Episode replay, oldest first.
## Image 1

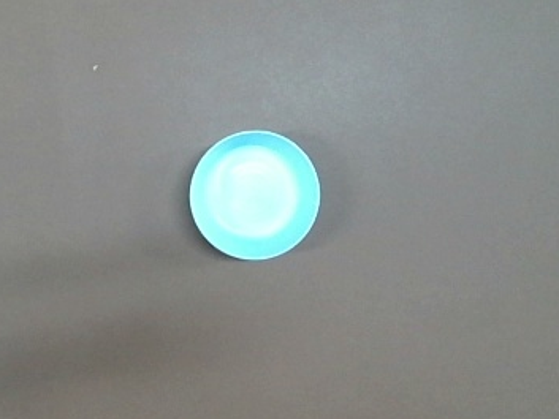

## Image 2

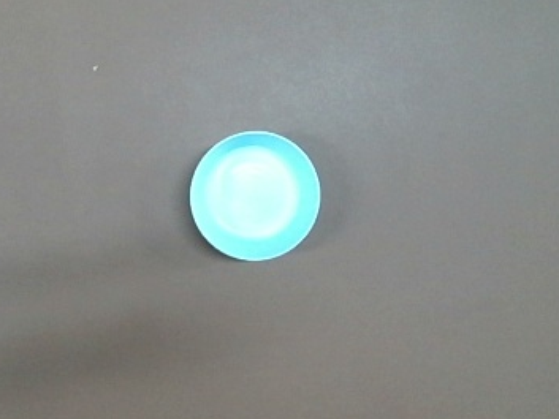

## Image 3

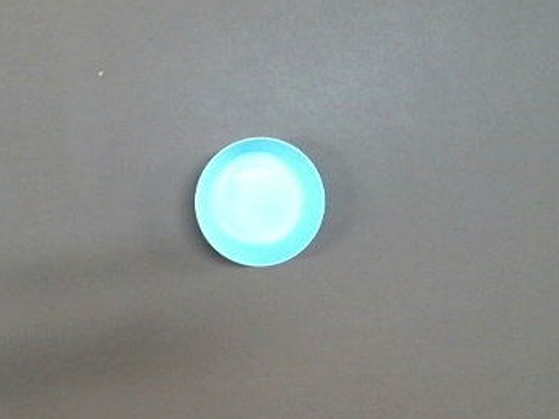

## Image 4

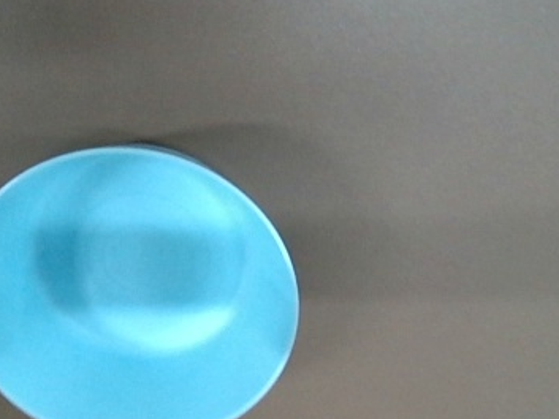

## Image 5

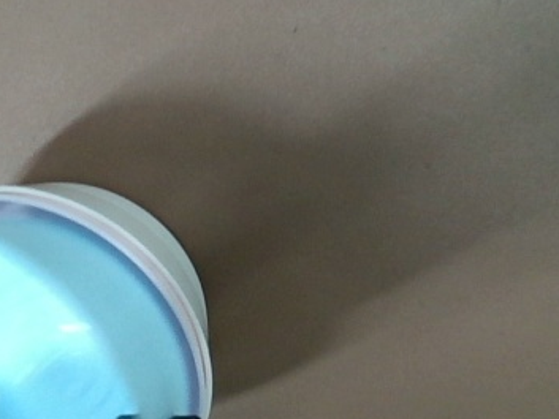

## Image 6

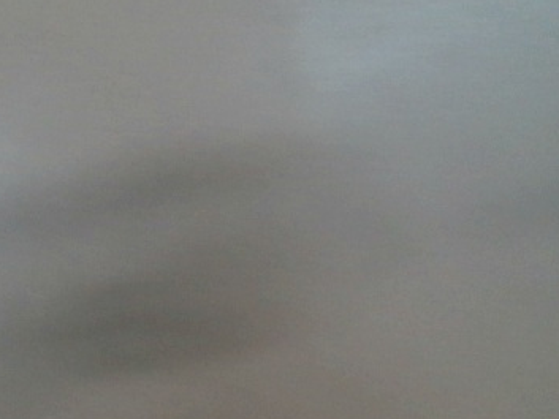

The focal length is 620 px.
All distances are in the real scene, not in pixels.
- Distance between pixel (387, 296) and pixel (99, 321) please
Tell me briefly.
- About 7.4 inches apart.
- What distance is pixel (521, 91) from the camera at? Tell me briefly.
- About 14.2 inches from the camera.
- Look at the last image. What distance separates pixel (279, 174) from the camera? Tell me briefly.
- 14.8 inches or so.
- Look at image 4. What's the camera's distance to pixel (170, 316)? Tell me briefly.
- Around 9.9 inches.
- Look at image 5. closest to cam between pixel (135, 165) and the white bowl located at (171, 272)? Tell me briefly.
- That's the white bowl located at (171, 272).
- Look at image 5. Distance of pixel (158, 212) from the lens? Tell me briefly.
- Close to 8.4 inches.
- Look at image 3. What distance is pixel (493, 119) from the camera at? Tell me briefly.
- About 24.6 inches from the camera.
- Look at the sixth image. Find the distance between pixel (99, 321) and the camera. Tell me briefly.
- I'd estimate 15.7 inches.
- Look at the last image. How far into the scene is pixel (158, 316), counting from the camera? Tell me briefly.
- 15.6 inches or so.
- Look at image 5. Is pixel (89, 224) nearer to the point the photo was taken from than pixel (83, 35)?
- yes
